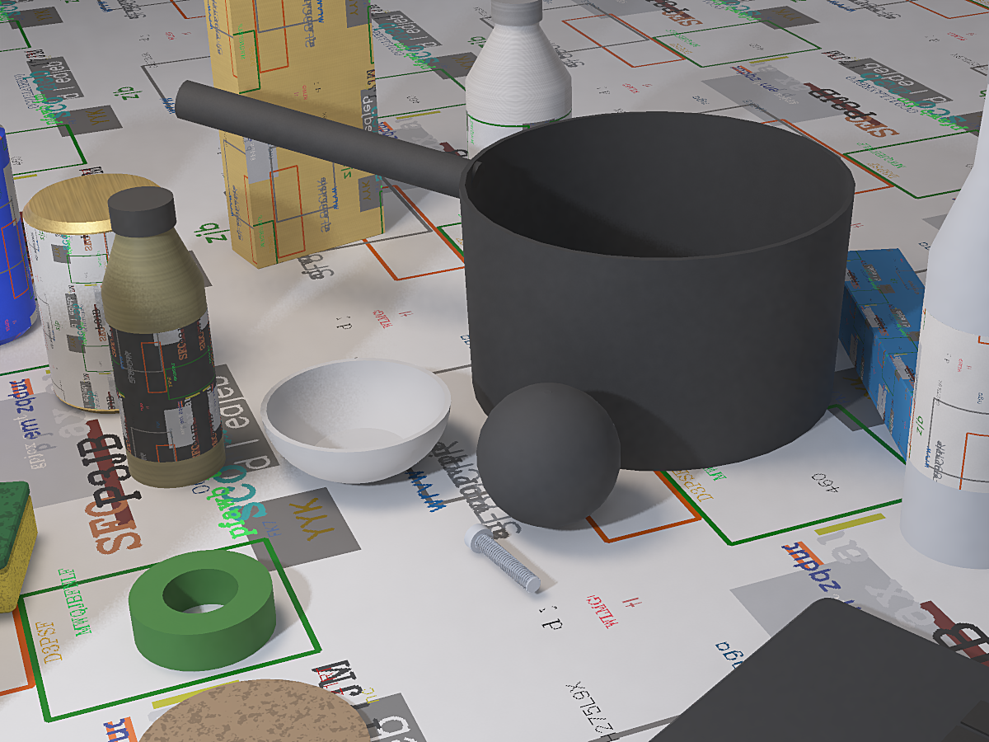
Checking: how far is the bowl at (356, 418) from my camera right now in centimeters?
84.8
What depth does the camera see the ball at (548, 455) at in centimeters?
72.7
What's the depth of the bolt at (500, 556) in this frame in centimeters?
73.3
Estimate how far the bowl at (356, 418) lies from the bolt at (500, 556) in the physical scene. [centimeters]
14.8
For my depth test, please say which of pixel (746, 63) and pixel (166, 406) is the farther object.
pixel (746, 63)
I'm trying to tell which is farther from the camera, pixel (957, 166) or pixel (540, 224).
pixel (957, 166)
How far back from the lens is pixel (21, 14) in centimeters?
154.1
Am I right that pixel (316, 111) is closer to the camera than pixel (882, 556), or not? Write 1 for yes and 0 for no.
0
